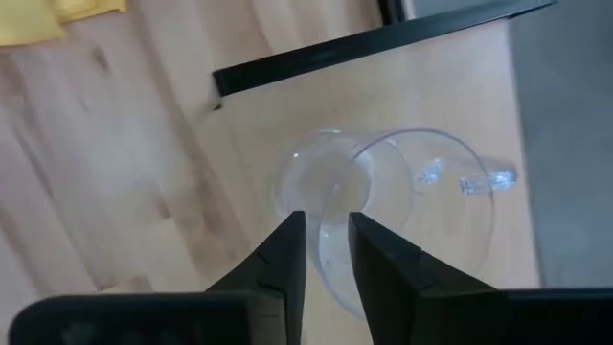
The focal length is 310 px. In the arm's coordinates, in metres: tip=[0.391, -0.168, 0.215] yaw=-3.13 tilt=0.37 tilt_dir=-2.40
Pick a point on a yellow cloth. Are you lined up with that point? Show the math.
Yellow cloth: pixel (31, 17)
Where the gripper would land: (287, 188)
Offset right in the picture ≈ -0.176 m
Offset up in the picture ≈ 0.121 m
Picture right, in the arm's axes = (cos(yaw), sin(yaw)) = (cos(-3.13), sin(-3.13)) = (-1.000, -0.012)
Picture up, in the arm's axes = (-sin(yaw), cos(yaw)) = (0.012, -1.000)
Move = offset right * picture right + offset up * picture up = -0.176 * (-1.000, -0.012) + 0.121 * (0.012, -1.000) = (0.177, -0.119) m
Target = tip + move = (0.391, -0.168) + (0.177, -0.119) = (0.568, -0.287) m
Length of the move = sqrt(0.177^2 + (-0.119)^2) = 0.213 m
Lined up (within 0.02 m)? 0.213 >= 0.02, so no
